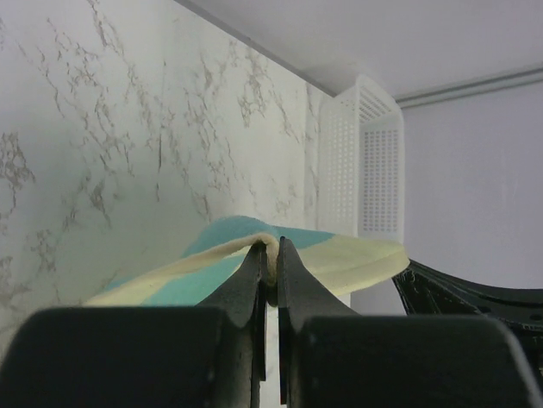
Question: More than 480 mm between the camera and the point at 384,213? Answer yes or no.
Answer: Yes.

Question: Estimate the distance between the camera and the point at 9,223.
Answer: About 311 mm from the camera.

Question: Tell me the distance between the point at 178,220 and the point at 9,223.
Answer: I get 182 mm.

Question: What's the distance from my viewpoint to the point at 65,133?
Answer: The depth is 348 mm.

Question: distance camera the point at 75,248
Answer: About 353 mm from the camera.

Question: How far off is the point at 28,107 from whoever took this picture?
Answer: The point at 28,107 sits about 325 mm away.

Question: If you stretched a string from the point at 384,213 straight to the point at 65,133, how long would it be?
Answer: It's about 675 mm.

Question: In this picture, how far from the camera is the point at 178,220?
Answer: Somewhere near 449 mm.

